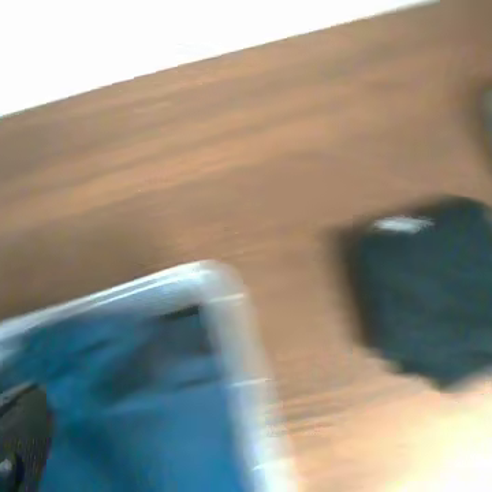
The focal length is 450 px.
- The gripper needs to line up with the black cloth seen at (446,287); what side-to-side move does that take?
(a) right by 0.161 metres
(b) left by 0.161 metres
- a
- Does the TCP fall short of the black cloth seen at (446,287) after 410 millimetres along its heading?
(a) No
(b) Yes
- a
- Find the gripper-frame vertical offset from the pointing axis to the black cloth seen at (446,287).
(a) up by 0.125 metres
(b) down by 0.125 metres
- b
